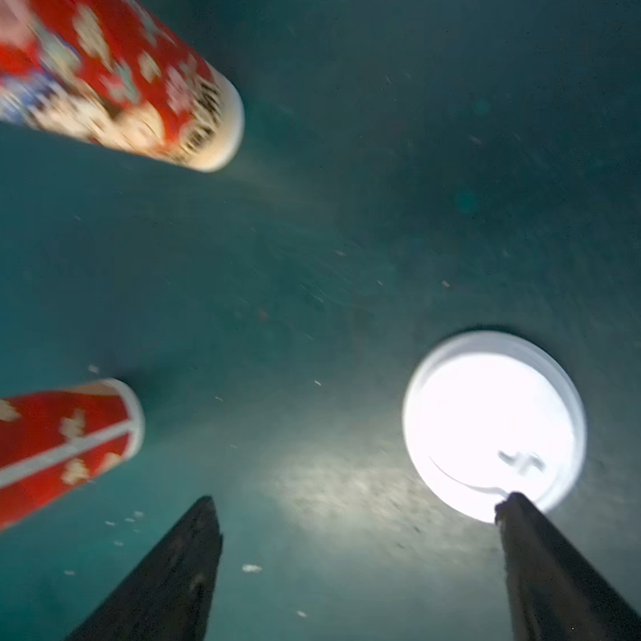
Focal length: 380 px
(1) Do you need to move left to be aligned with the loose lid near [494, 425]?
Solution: no
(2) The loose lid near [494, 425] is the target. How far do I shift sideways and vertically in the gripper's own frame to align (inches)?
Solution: right 2.8 in, then down 1.8 in
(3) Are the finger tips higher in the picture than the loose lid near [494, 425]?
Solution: no
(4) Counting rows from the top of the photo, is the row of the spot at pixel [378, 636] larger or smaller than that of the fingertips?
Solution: larger
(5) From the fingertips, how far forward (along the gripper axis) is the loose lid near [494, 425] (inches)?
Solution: 3.3 in
